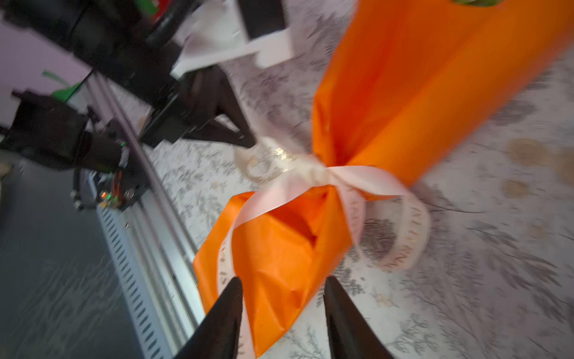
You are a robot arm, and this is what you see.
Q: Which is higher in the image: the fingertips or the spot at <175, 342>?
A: The fingertips.
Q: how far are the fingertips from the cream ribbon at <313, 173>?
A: 11.4 cm.
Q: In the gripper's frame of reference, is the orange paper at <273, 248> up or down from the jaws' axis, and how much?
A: 6.1 cm down.
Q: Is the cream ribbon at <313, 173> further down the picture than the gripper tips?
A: No.
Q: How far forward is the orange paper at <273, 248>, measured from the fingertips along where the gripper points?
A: 8.3 cm.
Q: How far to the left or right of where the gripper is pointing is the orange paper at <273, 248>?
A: 0.8 cm left.
